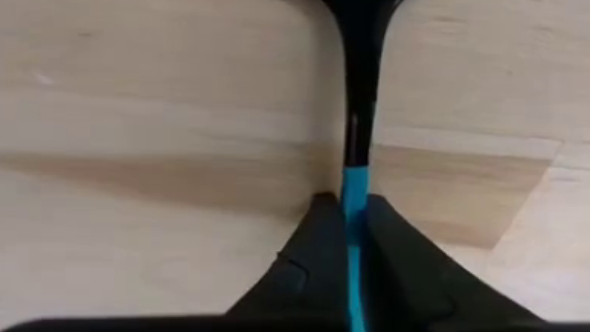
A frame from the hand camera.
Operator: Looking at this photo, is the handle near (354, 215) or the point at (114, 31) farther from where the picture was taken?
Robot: the handle near (354, 215)
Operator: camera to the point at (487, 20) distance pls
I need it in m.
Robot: approximately 0.079 m
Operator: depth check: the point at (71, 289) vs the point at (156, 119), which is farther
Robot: the point at (71, 289)
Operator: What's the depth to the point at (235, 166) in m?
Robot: approximately 0.093 m
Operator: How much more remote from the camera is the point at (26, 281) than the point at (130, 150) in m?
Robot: approximately 0.022 m
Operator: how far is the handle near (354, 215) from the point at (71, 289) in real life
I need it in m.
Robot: approximately 0.067 m
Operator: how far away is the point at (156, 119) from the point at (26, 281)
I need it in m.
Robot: approximately 0.055 m
